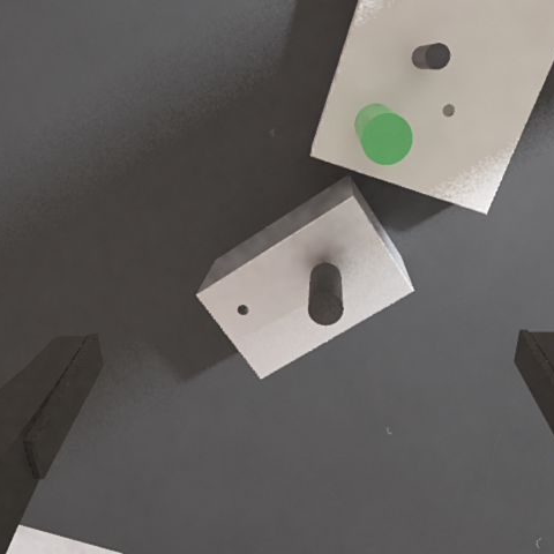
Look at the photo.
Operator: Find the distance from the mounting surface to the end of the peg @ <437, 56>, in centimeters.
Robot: 3.0 centimeters
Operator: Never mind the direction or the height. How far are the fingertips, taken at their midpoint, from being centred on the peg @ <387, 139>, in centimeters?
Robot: 3.9 centimeters
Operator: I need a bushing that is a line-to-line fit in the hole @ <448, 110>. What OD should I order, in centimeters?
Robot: 0.5 centimeters
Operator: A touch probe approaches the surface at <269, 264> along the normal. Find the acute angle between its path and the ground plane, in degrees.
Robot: 90 deg
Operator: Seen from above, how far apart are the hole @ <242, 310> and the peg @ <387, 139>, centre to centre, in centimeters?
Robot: 8.5 centimeters
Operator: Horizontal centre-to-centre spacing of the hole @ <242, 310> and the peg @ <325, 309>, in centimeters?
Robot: 3.5 centimeters
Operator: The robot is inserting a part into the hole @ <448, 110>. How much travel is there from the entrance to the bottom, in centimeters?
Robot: 0.5 centimeters
